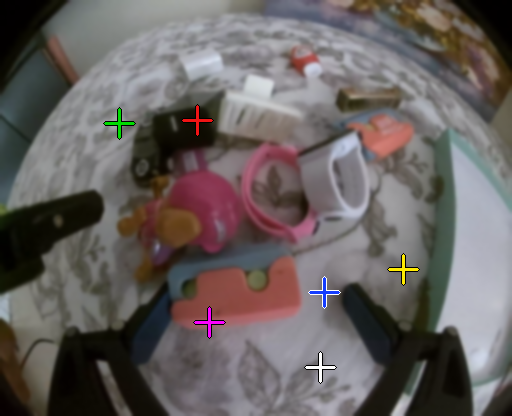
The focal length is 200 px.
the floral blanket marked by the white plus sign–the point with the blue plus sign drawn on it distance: 2.0 inches.
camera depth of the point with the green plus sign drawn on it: 6.4 inches.
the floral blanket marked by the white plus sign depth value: 3.8 inches.
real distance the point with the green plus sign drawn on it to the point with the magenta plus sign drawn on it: 9.0 inches.
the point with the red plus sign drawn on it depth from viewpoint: 4.3 inches.
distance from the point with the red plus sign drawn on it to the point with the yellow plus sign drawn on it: 6.8 inches.
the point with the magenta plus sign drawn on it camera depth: 3.6 inches.
